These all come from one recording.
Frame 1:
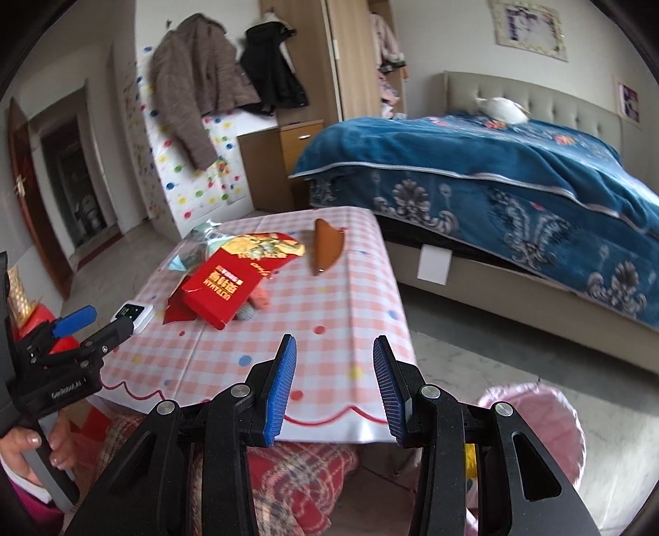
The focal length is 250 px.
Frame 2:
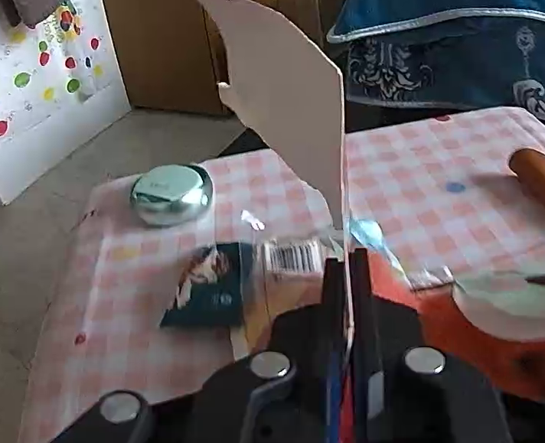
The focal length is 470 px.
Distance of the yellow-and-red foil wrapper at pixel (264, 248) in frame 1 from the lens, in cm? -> Somewhere near 36.1 cm.
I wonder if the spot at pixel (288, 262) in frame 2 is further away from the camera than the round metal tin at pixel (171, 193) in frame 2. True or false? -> False.
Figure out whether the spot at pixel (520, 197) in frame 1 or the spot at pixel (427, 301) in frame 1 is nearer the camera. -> the spot at pixel (520, 197) in frame 1
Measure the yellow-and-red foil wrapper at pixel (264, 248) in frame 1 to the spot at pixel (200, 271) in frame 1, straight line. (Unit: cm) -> Looks like 10.1 cm.
